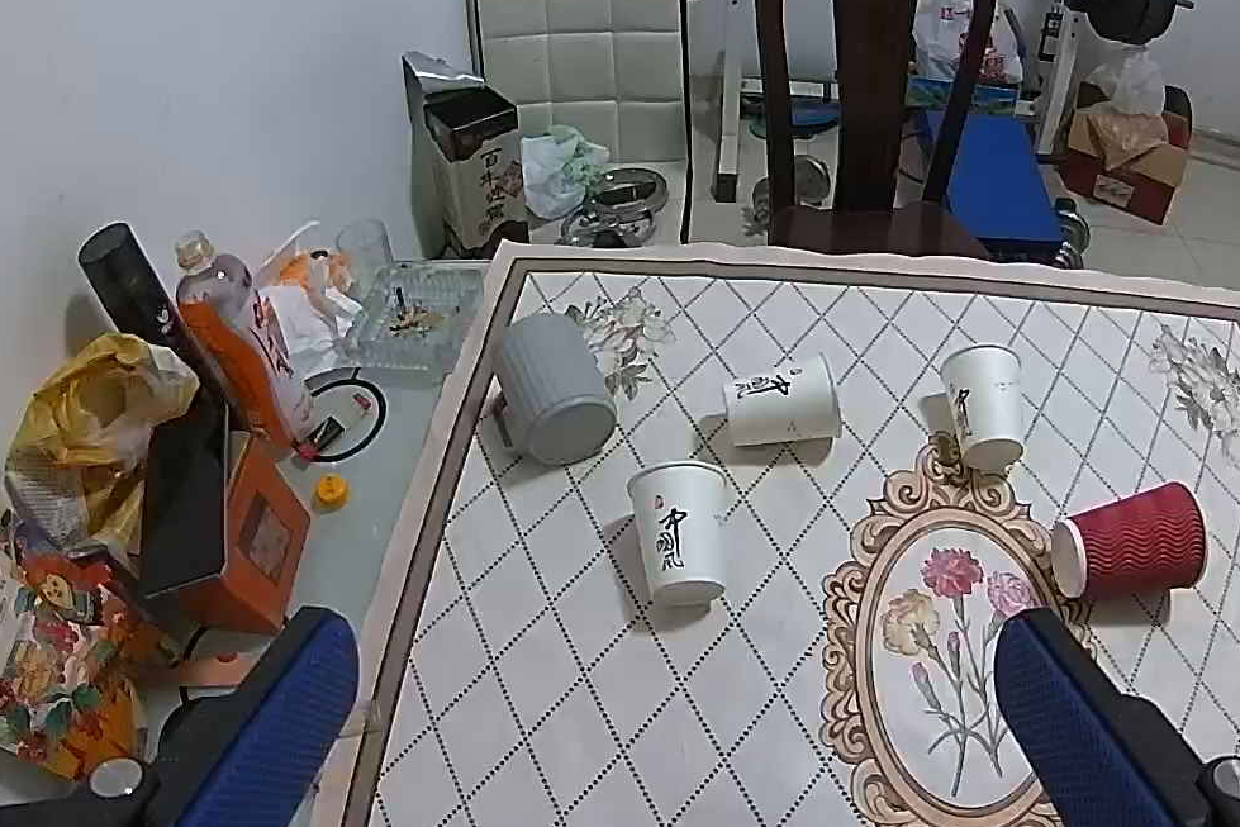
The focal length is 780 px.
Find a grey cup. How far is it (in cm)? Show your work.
Pixel: (555, 414)
Edges: (518, 319), (575, 461)
Size in pixels = √((575 − 518)² + (461 − 319)²) = 153 px
True size ≈ 12.9 cm
Depth = focal length × true size / size in pixels = 780 × 12.9 / 153 = 65.8 cm
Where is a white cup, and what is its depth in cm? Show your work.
Pixel: (675, 500)
Edges: (679, 462), (679, 606)
Size in pixels = 606 − 462 = 144 px
True size ≈ 10.2 cm
Depth = focal length × true size / size in pixels = 780 × 10.2 / 144 = 55.2 cm
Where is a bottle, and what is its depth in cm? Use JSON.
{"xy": [224, 312], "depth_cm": 54.5}
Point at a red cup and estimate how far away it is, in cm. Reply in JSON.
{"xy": [1146, 541], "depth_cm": 48.9}
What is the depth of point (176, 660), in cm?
51.8
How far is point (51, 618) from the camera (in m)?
0.412
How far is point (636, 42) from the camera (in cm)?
136.8
